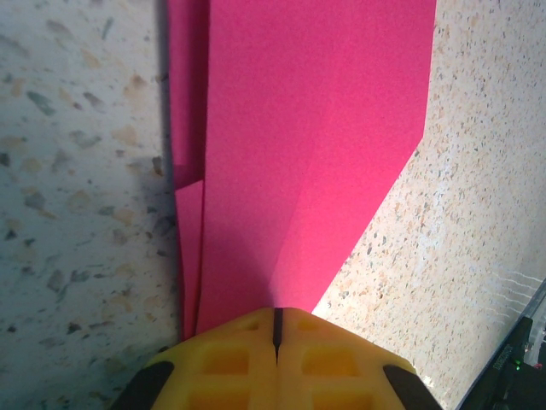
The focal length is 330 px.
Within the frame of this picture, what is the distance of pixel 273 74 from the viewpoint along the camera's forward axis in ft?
0.24

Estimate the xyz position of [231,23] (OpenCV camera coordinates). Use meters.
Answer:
(-0.008, -0.035, 0.064)

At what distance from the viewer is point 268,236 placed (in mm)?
84

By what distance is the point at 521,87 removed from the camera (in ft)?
0.66

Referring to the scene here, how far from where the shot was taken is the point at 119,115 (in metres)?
0.06

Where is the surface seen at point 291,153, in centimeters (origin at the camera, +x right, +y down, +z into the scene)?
(0.5, -1.3, 8.3)

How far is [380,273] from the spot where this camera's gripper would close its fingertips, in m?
0.06

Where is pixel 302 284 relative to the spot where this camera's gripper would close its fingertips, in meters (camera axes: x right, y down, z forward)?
(0.007, -0.011, 0.006)

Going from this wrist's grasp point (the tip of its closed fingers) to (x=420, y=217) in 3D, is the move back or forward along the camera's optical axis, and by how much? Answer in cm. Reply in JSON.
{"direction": "forward", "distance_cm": 5.2}

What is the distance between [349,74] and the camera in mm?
91

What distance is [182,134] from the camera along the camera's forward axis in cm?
6.3

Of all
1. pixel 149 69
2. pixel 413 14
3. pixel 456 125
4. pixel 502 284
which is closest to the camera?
pixel 149 69

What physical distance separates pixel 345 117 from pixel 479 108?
4.26 inches

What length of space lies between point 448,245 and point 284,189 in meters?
0.13

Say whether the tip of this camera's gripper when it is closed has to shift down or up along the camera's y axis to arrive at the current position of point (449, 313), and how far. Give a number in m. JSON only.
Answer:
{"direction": "down", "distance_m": 0.034}

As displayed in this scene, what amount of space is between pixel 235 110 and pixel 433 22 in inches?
3.46

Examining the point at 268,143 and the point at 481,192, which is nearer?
the point at 268,143

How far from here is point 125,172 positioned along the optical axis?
59 millimetres

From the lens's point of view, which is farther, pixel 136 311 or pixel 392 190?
pixel 392 190

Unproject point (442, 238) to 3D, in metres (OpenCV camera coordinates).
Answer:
(0.086, 0.017, 0.168)

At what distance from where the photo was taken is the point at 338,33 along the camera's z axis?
8.4 cm

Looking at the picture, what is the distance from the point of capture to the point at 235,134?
0.07 meters

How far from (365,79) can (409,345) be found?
0.14 metres

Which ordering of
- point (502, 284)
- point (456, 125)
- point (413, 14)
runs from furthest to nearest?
point (502, 284)
point (456, 125)
point (413, 14)

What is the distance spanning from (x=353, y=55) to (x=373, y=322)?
103mm

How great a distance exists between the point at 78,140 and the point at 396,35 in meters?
0.09

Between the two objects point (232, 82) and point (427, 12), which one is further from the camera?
point (427, 12)
